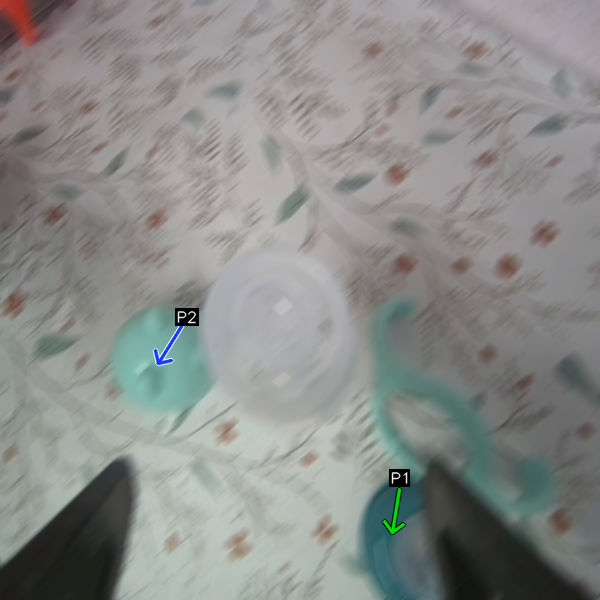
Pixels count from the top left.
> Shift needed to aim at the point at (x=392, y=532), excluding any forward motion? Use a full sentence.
The in-plane displacement between the gripper axis and the point at (x=392, y=532) amounts to 6.3 cm right and 11.4 cm down.
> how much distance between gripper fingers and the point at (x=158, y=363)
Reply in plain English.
Straight-line range from the fingertips to the point at (x=158, y=363): 13.0 cm.
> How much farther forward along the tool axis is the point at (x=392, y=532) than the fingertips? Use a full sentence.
Measured along the approach axis, the fingertips are short of the point at (x=392, y=532) by 5.3 cm.
